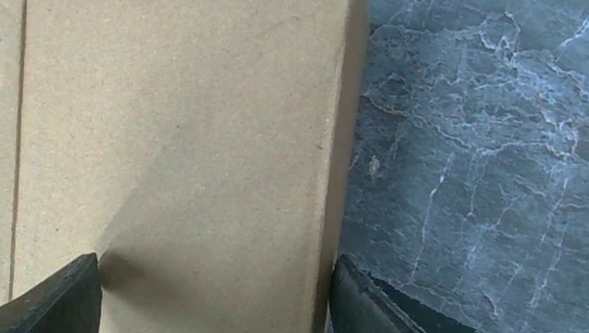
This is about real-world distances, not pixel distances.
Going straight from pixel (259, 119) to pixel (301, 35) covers 2.1 centimetres.
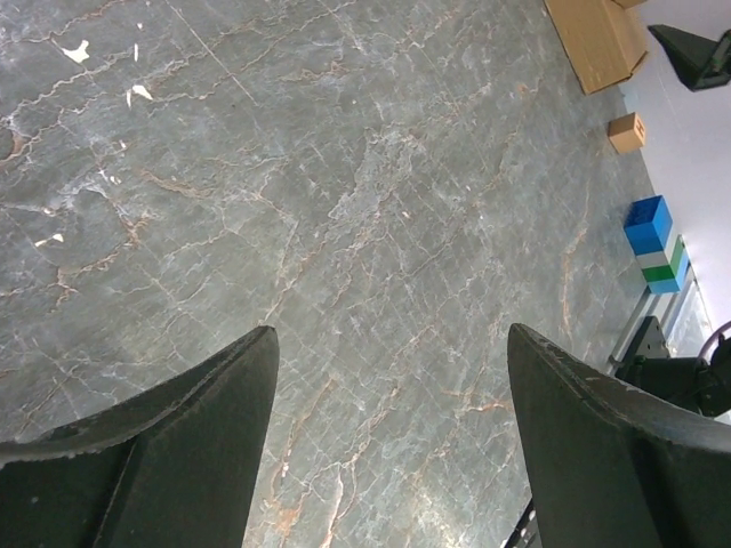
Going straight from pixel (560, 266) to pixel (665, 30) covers 27.1 centimetres.
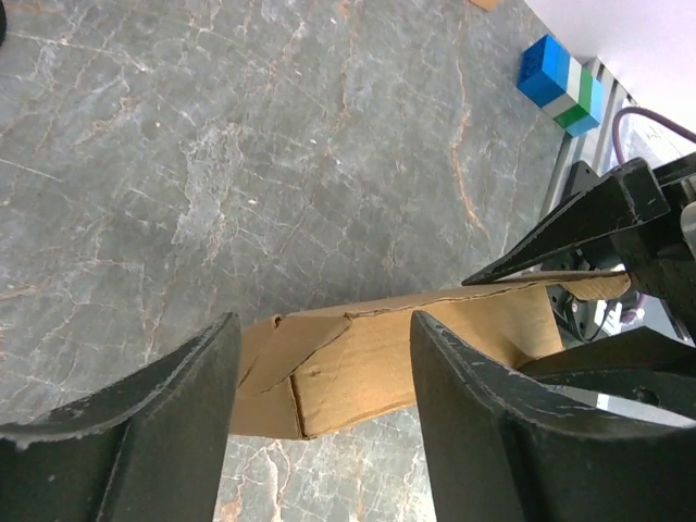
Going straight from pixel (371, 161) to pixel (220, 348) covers 27.4 centimetres.
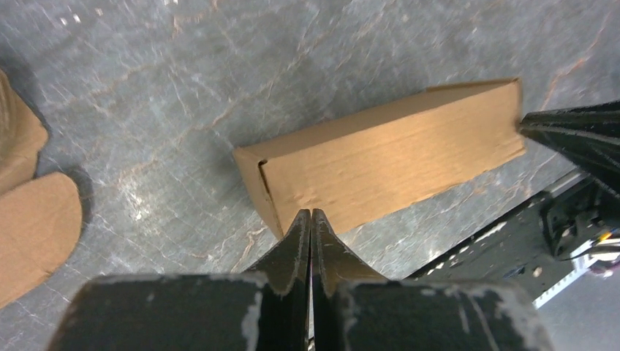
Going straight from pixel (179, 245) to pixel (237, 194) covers 5.6 centimetres.
